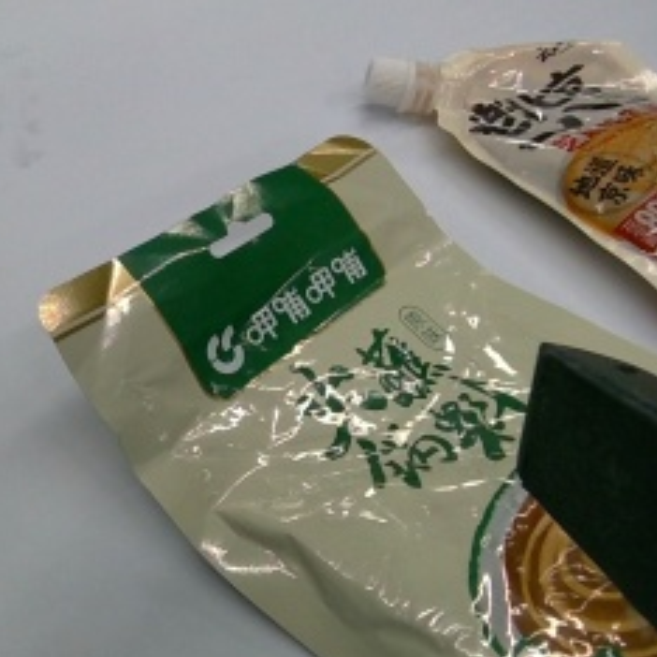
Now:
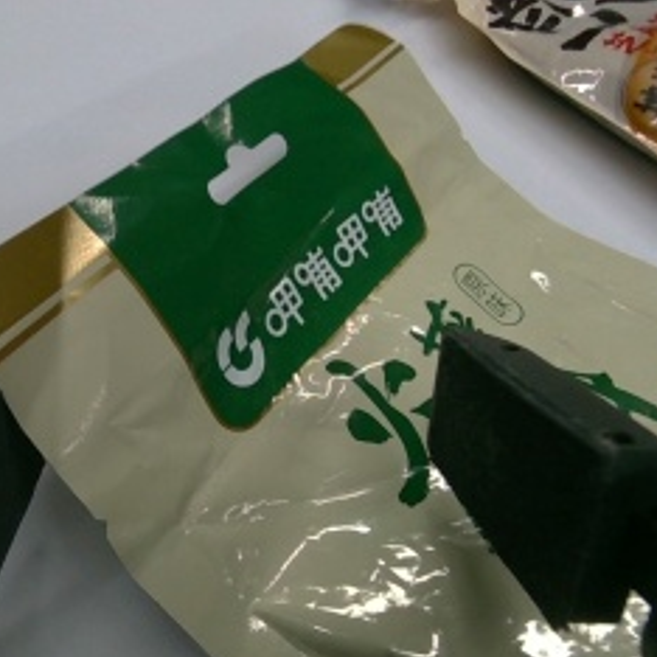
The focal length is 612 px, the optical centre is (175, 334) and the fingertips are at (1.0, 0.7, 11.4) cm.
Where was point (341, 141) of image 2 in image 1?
[317, 217]
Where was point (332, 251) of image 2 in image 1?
[305, 291]
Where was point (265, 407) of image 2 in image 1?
[241, 387]
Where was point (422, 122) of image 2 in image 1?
[391, 203]
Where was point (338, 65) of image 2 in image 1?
[323, 165]
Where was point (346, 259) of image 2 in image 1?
[316, 297]
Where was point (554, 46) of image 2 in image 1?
[514, 146]
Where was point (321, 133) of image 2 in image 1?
[302, 212]
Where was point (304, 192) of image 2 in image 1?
[285, 251]
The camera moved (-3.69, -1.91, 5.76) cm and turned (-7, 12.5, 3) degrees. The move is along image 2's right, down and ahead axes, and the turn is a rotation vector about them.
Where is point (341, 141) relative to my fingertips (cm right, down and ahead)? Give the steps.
Match in image 1: (317, 217)
Lens distortion: small
Corrected for the turn = (317, 217) rotated by (7, -12.5, -3) degrees = (175, 137)
Parallax in x = 175 - 341 = -166 px
Pixels from centre = 175 - 175 = 0 px
Depth = (focal length * move right - pixels from centre * move ahead) / parallax = (612 * (-3.69) - 0 * 5.76) / (-166) = (-2258.28 - 0) / (-166) = -2258.28 / (-166) = 13.6 cm
Right of the camera = (x - centre x) * depth / focal length = (341 - 175) * 13.6 / 612 = 3.7 cm
Down from the camera = (y - centre y) * depth / focal length = (141 - 334) * 13.6 / 612 = -4.3 cm
From the fingertips = (right, down, depth) - fingertips = (3.7, -4.3, 13.6) - (1.0, 0.7, 11.4) = (2.7, -5.0, 2.2) cm
Would closing now pinch that exact spot? no
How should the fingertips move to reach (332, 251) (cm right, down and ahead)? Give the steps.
Match in image 1: (305, 291)
Lens distortion: small
Corrected for the turn = (305, 291) rotated by (7, -12.5, -3) degrees = (166, 213)
Parallax in x = 166 - 332 = -166 px
Pixels from centre = 166 - 175 = -9 px
Depth = (focal length * move right - pixels from centre * move ahead) / parallax = (612 * (-3.69) - (-9) * 5.76) / (-166) = (-2258.28 - (-51.84)) / (-166) = -2206.44 / (-166) = 13.3 cm
Right of the camera = (x - centre x) * depth / focal length = (332 - 175) * 13.3 / 612 = 3.4 cm
Down from the camera = (y - centre y) * depth / focal length = (251 - 334) * 13.3 / 612 = -1.8 cm
From the fingertips = (right, down, depth) - fingertips = (3.4, -1.8, 13.3) - (1.0, 0.7, 11.4) = (2.4, -2.5, 1.9) cm
Would closing now pinch that exact spot? no
